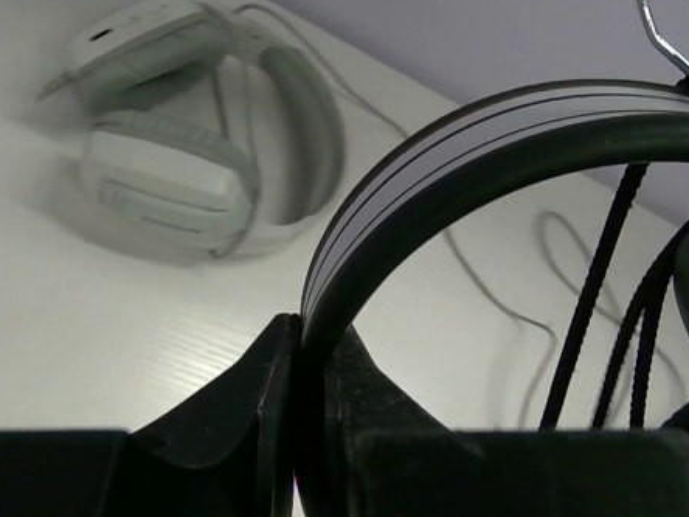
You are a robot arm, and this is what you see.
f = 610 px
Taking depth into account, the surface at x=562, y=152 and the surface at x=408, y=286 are forty-two centimetres apart.
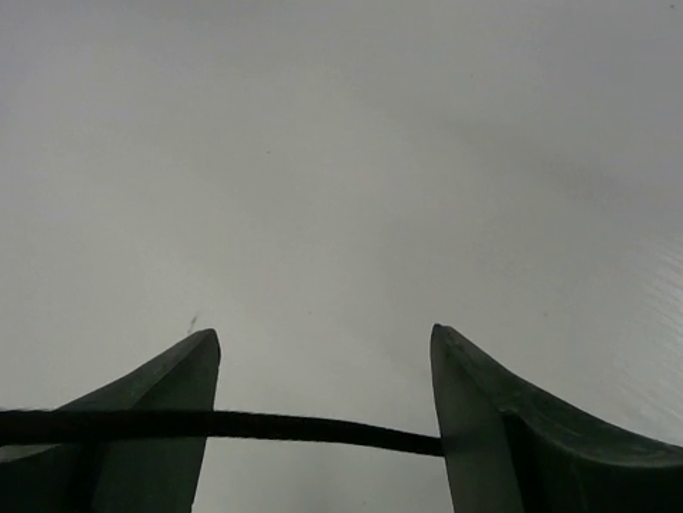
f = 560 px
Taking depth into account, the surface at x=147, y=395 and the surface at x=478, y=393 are six centimetres apart.
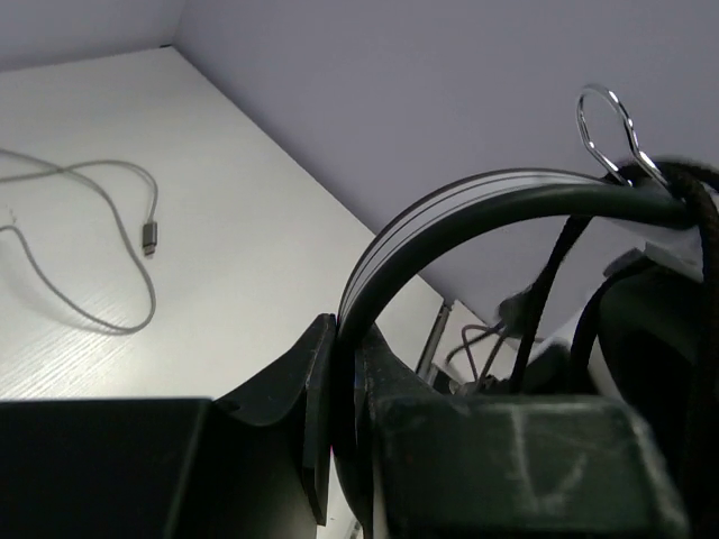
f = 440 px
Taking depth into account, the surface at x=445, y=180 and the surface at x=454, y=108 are twelve centimetres apart.
